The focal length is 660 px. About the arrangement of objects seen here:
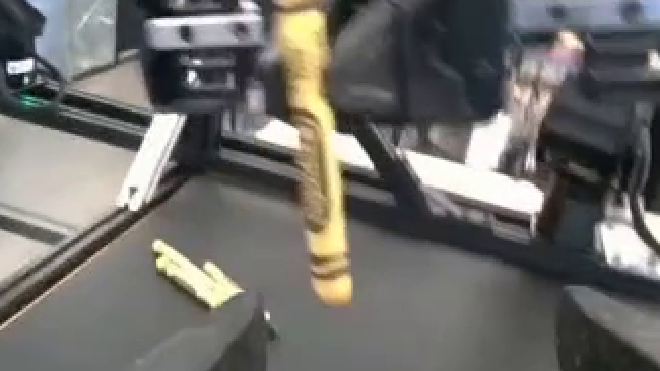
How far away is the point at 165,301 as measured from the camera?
18.18 inches

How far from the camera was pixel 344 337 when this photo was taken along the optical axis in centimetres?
45.2

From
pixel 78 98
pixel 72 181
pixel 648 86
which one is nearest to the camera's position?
pixel 648 86

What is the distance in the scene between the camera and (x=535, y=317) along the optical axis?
510mm

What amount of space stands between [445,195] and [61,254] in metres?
0.354

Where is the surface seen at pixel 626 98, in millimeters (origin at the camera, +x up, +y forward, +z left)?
(26, 198, -90)

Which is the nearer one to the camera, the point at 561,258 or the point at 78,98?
the point at 561,258

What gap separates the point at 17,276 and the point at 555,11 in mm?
399

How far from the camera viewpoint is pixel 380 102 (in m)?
0.171

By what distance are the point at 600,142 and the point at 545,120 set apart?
0.154 feet

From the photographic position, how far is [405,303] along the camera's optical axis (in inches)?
19.78

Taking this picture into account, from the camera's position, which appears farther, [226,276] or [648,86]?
[226,276]

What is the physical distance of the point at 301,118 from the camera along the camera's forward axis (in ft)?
0.462

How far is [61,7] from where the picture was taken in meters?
2.901

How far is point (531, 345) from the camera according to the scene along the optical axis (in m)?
0.476

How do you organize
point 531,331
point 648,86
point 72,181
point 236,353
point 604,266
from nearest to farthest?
point 236,353, point 648,86, point 531,331, point 604,266, point 72,181

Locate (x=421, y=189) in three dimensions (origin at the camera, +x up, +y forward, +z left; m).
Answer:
(-0.004, 0.606, -0.085)

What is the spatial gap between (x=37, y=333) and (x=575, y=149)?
425 mm

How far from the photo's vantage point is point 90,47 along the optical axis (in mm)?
3195

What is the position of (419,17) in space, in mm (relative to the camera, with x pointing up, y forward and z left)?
(44, 173, -23)

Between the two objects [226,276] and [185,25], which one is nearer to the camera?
[185,25]

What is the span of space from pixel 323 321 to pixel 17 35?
47.2 cm

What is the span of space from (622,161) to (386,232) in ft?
0.687
